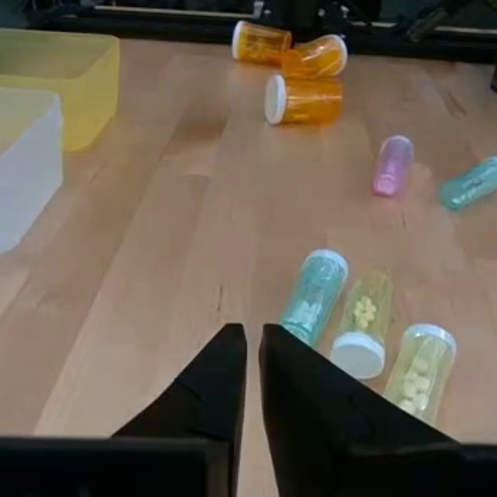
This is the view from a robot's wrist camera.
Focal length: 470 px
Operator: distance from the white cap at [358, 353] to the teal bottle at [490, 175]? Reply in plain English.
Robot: 232 mm or so.
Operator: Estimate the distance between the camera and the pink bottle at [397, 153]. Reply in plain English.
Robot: I'd estimate 394 mm.
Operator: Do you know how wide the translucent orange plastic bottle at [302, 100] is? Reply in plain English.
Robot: Approximately 40 mm.
